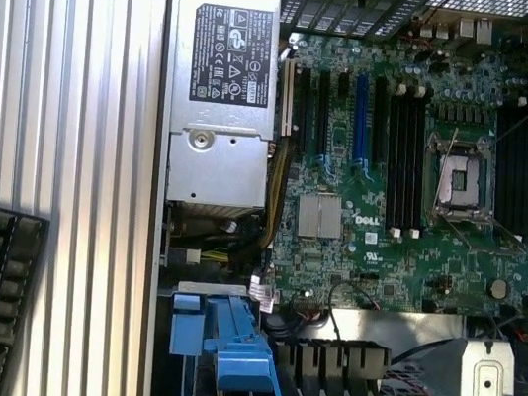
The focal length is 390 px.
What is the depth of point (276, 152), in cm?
31.8
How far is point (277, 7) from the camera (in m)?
0.251
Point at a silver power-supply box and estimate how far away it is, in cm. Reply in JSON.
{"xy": [225, 25], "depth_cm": 24.7}
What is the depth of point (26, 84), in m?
0.400
